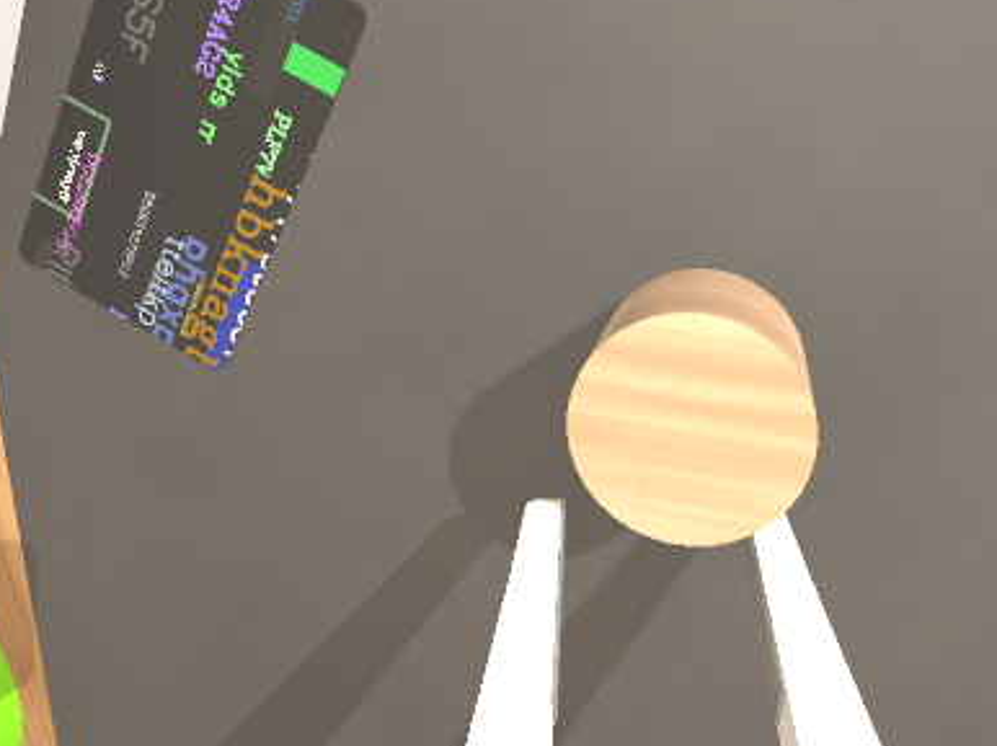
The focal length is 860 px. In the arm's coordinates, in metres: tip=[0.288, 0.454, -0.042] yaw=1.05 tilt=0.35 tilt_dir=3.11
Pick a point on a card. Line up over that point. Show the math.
Card: pixel (187, 125)
Spot straight below the gripper: (662, 469)
Gap right in the image ≈ -0.099 m
Gap up in the image ≈ 0.069 m
Image right, in the arm's axes = (cos(yaw), sin(yaw)) = (cos(1.05), sin(1.05)) = (0.498, 0.867)
Image up, in the arm's axes = (-sin(yaw), cos(yaw)) = (-0.867, 0.498)
Move = gap right · image right + gap up · image up = -0.099 · (0.498, 0.867) + 0.069 · (-0.867, 0.498) = (-0.109, -0.051) m
Goal = tip + move = (0.288, 0.454) + (-0.109, -0.051) = (0.179, 0.403) m
Length of the move = √((-0.109)² + (-0.051)²) = 0.120 m
Lined up already (within 0.02 m)? 0.120 ≥ 0.02, so no
